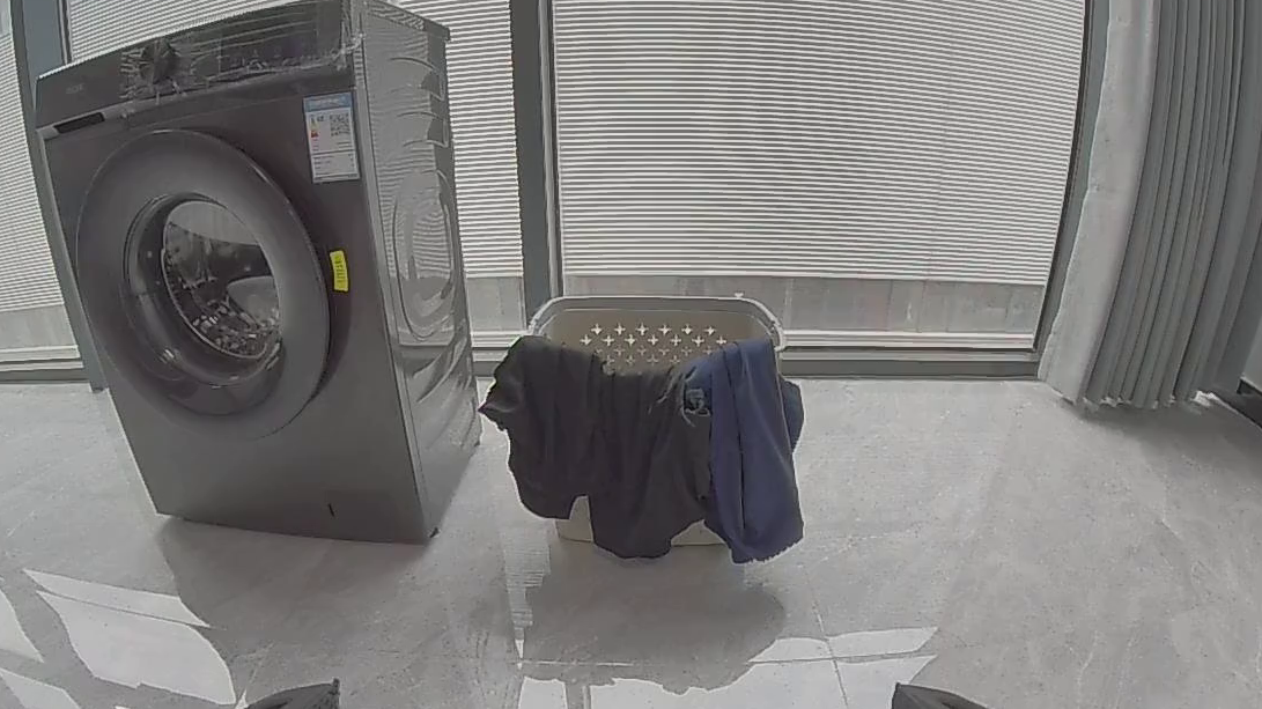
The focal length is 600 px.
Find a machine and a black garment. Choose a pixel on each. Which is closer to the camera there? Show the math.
Machine: pixel (255, 170), depth ≈ 67.4 cm
Black garment: pixel (593, 429), depth ≈ 81.4 cm
Comparison: 67.4 < 81.4
Answer: machine
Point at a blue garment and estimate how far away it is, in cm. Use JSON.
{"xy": [755, 411], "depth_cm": 78.7}
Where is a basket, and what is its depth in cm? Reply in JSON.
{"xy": [633, 331], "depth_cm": 105.4}
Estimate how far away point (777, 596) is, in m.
0.854
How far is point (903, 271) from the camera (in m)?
1.515
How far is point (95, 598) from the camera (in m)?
0.815
